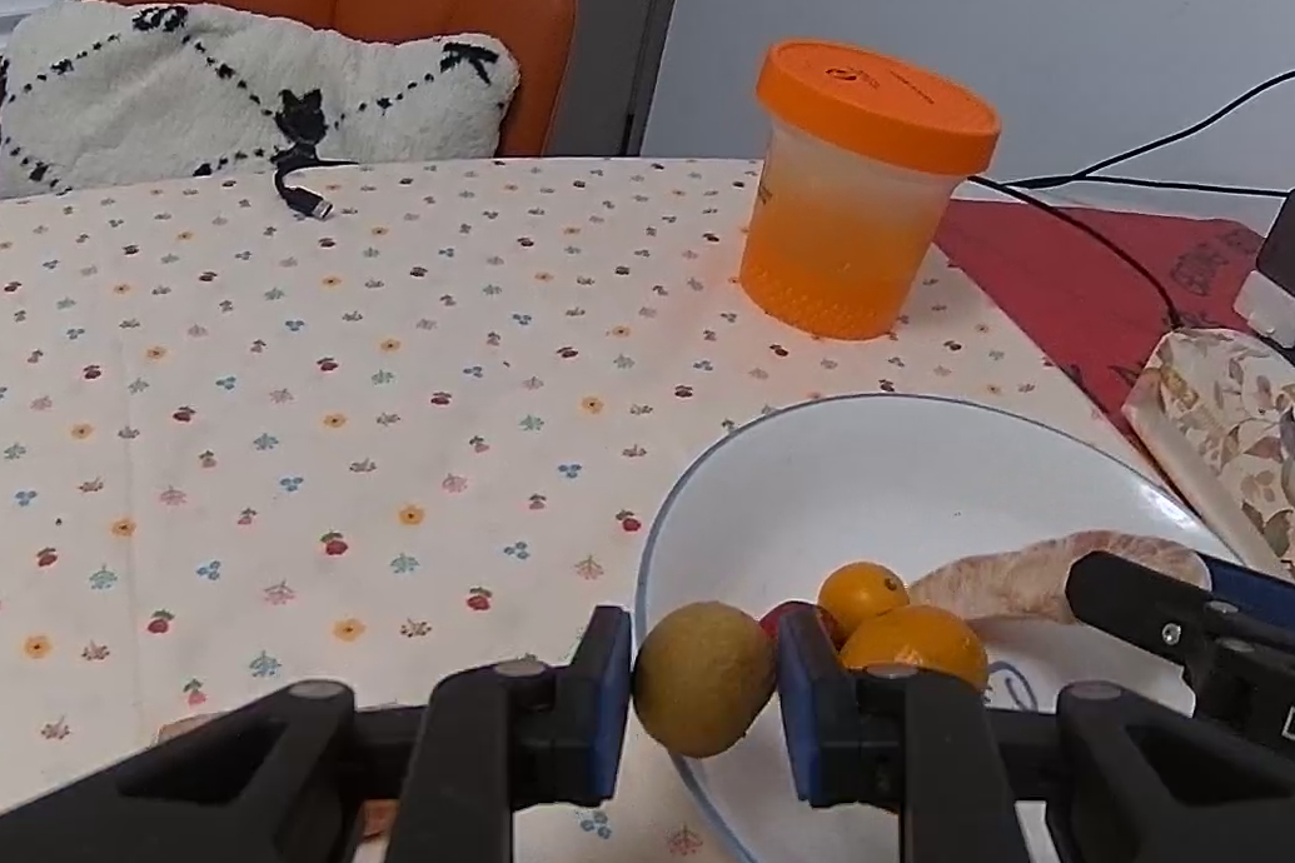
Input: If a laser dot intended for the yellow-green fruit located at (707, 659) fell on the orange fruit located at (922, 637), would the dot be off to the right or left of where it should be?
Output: right
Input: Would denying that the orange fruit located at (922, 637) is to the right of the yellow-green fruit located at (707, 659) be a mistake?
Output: yes
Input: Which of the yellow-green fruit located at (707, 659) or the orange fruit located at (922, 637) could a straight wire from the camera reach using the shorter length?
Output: the yellow-green fruit
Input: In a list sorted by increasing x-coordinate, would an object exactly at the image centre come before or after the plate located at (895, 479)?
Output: before
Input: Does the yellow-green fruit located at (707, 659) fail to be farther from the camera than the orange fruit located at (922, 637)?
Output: yes
